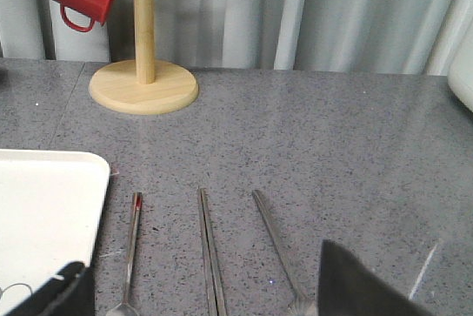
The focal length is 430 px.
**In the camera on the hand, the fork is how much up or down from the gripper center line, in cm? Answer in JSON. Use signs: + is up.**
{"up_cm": -13.1}

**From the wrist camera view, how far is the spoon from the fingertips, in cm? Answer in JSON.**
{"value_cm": 24.9}

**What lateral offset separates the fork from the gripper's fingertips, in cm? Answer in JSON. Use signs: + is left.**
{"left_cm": 6.0}

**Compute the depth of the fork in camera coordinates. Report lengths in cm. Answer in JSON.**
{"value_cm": 32.6}

